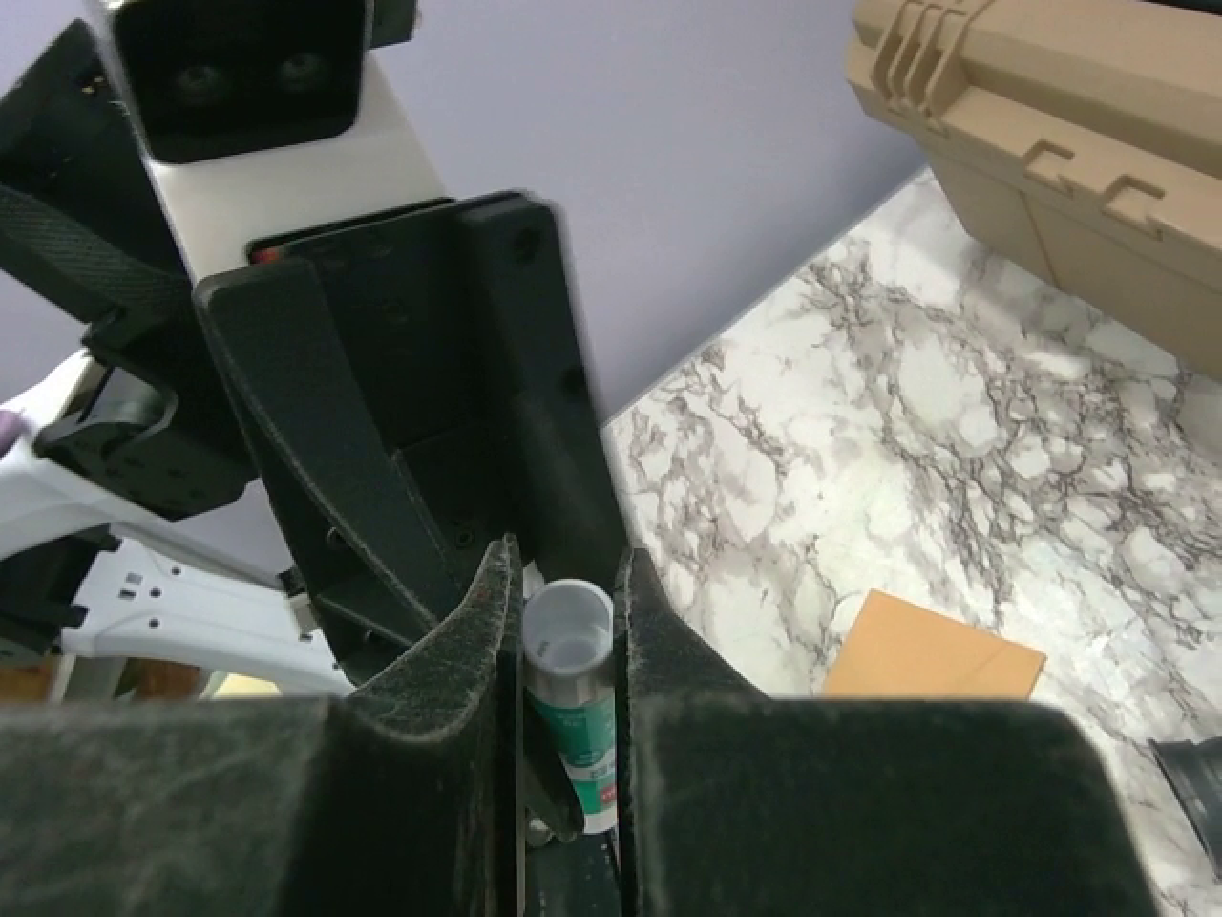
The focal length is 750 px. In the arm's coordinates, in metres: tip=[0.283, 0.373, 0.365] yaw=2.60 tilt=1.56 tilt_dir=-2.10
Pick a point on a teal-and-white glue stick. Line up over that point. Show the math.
Teal-and-white glue stick: at (566, 621)
Going straight down, the gripper lands at: (1026, 862)
Offset right in the image: about 0.004 m
Offset up in the image: about -0.018 m (measured in the arm's xy plane; from this camera angle, the point appears above the landing spot)
Image right, in the arm's axes = (cos(yaw), sin(yaw)) = (cos(2.60), sin(2.60)) = (-0.857, 0.516)
Image up, in the arm's axes = (-sin(yaw), cos(yaw)) = (-0.516, -0.857)
Move = offset right * image right + offset up * image up = 0.004 * (-0.857, 0.516) + (-0.018) * (-0.516, -0.857) = (0.006, 0.017) m
Goal = tip + move = (0.283, 0.373) + (0.006, 0.017) = (0.289, 0.390) m
Length of the move = sqrt(0.006^2 + 0.017^2) = 0.018 m
Lined up already (within 0.02 m)? 0.018 < 0.02, so yes
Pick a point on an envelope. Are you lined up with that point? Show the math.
Envelope: at (905, 650)
Going straight down, the gripper lands at: (1026, 862)
Offset right in the image: about -0.030 m
Offset up in the image: about 0.121 m
Image right, in the arm's axes = (cos(yaw), sin(yaw)) = (cos(2.60), sin(2.60)) = (-0.857, 0.516)
Image up, in the arm's axes = (-sin(yaw), cos(yaw)) = (-0.516, -0.857)
Move = offset right * image right + offset up * image up = -0.030 * (-0.857, 0.516) + 0.121 * (-0.516, -0.857) = (-0.037, -0.119) m
Goal = tip + move = (0.283, 0.373) + (-0.037, -0.119) = (0.246, 0.254) m
Length of the move = sqrt((-0.037)^2 + (-0.119)^2) = 0.125 m
Lined up (within 0.02 m)? 0.125 >= 0.02, so no
